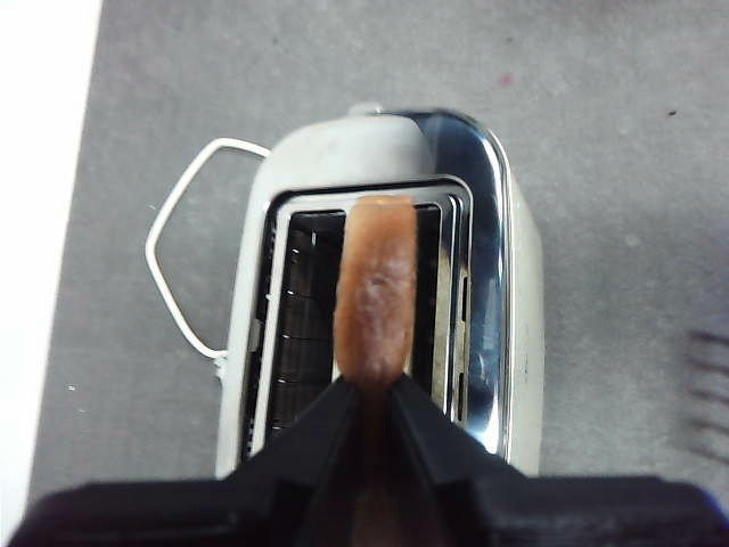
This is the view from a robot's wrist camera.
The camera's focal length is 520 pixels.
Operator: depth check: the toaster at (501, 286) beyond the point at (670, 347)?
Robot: Nope
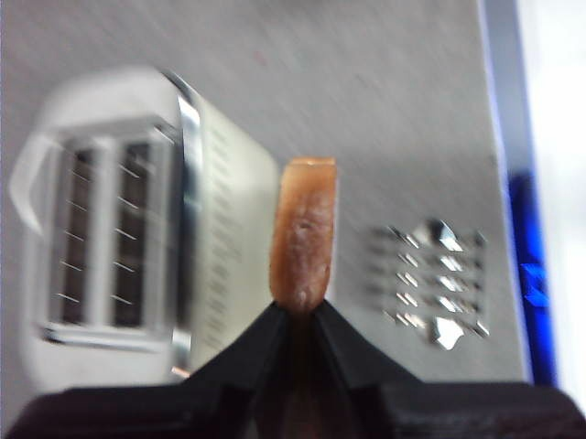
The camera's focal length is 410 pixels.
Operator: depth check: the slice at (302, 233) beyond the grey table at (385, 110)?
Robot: Nope
